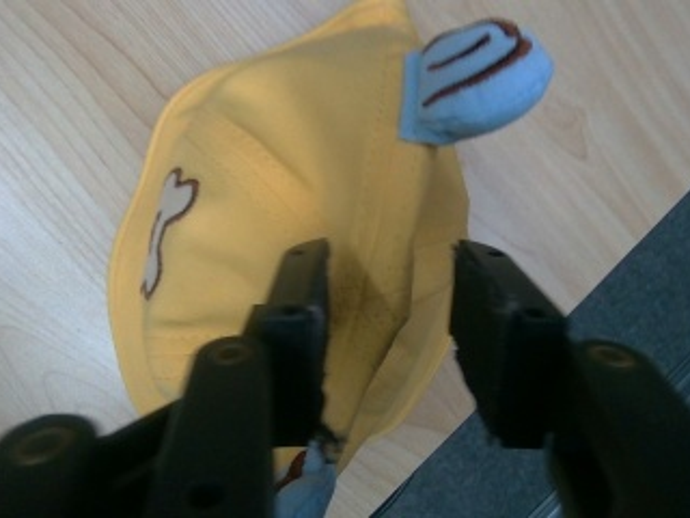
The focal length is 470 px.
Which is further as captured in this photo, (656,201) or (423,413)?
(656,201)

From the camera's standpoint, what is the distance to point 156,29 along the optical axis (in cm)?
22.4

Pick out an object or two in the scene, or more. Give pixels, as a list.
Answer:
- yellow hat (244, 203)

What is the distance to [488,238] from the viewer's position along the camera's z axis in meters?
0.262

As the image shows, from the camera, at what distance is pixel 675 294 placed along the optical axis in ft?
3.367

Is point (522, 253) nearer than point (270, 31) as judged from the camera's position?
No

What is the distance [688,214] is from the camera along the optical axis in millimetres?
1020

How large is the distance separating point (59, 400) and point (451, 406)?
7.83 inches

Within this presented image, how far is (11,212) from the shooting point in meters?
0.214

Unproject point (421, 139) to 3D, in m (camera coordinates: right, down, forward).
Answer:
(0.017, -0.026, 0.102)

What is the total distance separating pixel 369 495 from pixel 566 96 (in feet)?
0.818

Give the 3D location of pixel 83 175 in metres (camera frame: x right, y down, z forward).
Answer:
(-0.123, -0.039, 0.219)

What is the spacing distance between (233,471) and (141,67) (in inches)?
8.84

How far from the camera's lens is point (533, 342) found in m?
0.074

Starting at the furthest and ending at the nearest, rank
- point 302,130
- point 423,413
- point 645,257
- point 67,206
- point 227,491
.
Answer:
point 645,257 > point 423,413 > point 67,206 > point 302,130 > point 227,491

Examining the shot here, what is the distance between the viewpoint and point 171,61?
0.740 feet

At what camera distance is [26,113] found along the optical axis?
8.42 inches
